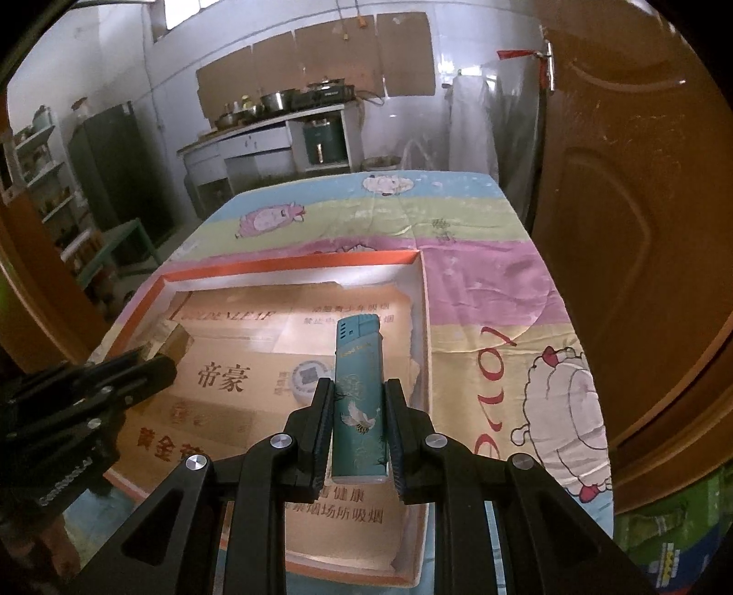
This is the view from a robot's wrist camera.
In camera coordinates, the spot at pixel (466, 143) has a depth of 104.3 centimetres.
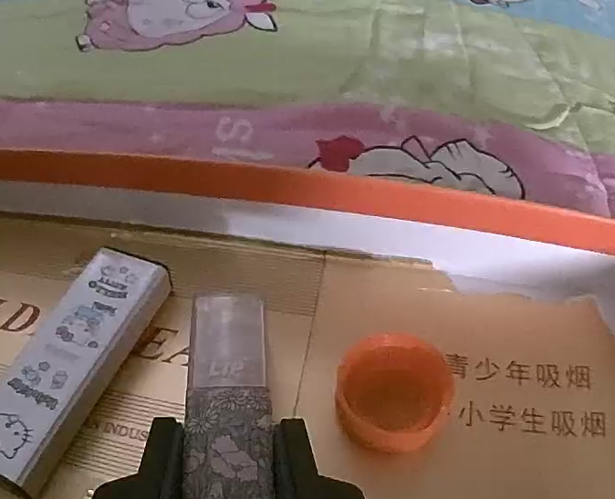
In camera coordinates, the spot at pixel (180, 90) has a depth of 24.3 centimetres.
